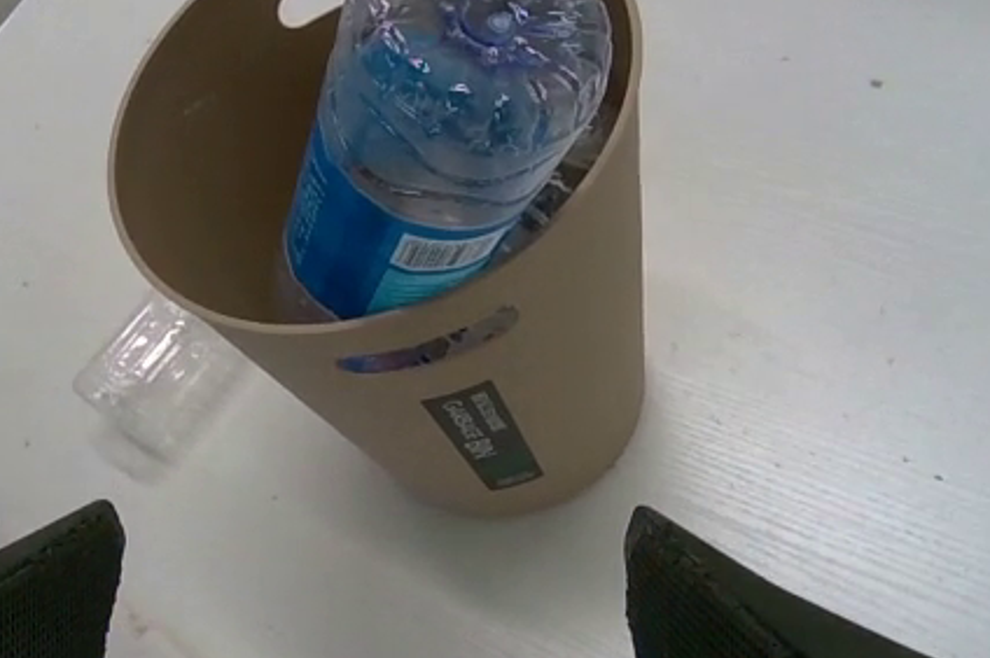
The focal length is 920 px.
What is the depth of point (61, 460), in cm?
60.0
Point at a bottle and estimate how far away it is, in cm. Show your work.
Location: (468, 68)
Endpoints: (321, 99), (559, 161)
Apparent size = √((559 - 321)² + (161 - 99)²) = 246 px
True size ≈ 5.8 cm
Depth = focal length · true size / apparent size = 920 · 5.8 / 246 = 21.7 cm
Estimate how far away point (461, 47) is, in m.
0.20
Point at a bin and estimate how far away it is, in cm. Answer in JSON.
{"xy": [510, 425], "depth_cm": 37.3}
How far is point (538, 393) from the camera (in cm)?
35.6
